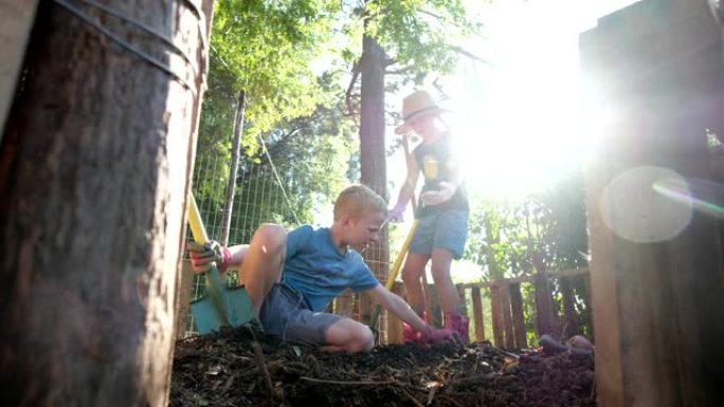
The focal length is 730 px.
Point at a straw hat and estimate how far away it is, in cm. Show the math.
Position in the image: (416, 109)
Endpoints: (395, 129), (431, 96)
Apparent size = sqrt((431 - 395)**2 + (129 - 96)**2) = 49 px
Physical size ~ 26.4 cm
Distance = focal length * physical size / apparent size = 730 * 26.4 / 49 = 393.3 cm
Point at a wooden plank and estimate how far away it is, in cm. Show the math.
Position in the image: (532, 277)
Endpoints: (464, 285), (589, 271)
Apparent size = sqrt((589 - 464)**2 + (285 - 271)**2) = 126 px
Physical size ~ 65.5 cm
Distance = focal length * physical size / apparent size = 730 * 65.5 / 126 = 379.5 cm
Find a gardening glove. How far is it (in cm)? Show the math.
Position in the image: (209, 256)
Endpoints: (188, 253), (230, 260)
Apparent size = sqrt((230 - 188)**2 + (260 - 253)**2) = 43 px
Physical size ~ 16.4 cm
Distance = focal length * physical size / apparent size = 730 * 16.4 / 43 = 278.4 cm
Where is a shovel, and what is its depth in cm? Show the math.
Position in the image: (216, 290)
Endpoints: (191, 193), (227, 326)
Apparent size = sqrt((227 - 191)**2 + (326 - 193)**2) = 138 px
Physical size ~ 54.6 cm
Distance = focal length * physical size / apparent size = 730 * 54.6 / 138 = 288.8 cm
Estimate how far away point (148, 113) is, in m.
1.634
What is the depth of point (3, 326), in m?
1.533
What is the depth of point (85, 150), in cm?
158.8
